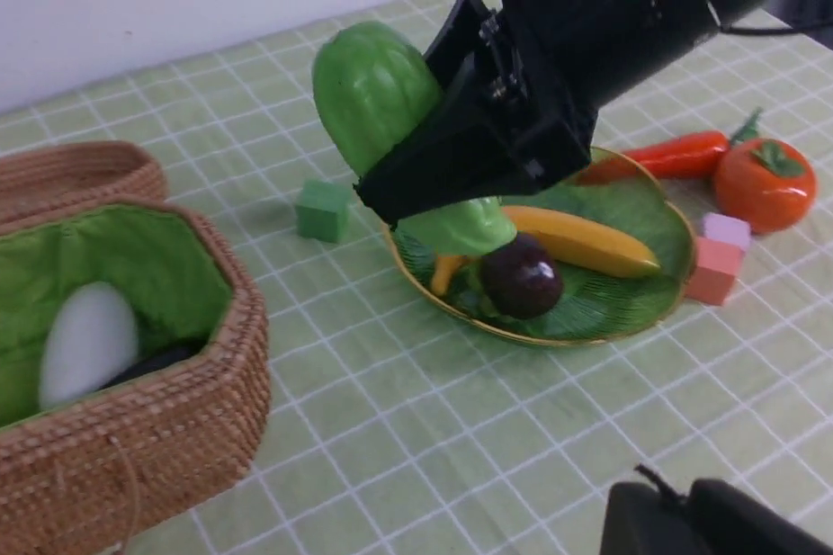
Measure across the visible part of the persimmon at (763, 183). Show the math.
Physical size ≈ 8.2 cm
Edge pixels: (723, 156), (807, 212)
Apparent size = √((807 - 723)² + (212 - 156)²) = 101 px
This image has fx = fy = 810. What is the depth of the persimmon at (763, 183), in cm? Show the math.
Distance = focal length × physical size / apparent size = 810 × 8.2 / 101 = 65.8 cm
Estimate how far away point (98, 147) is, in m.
0.627
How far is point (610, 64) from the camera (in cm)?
30.7
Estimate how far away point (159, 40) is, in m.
0.803
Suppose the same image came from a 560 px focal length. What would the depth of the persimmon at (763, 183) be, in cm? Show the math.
Distance = focal length × physical size / apparent size = 560 × 8.2 / 101 = 45.5 cm
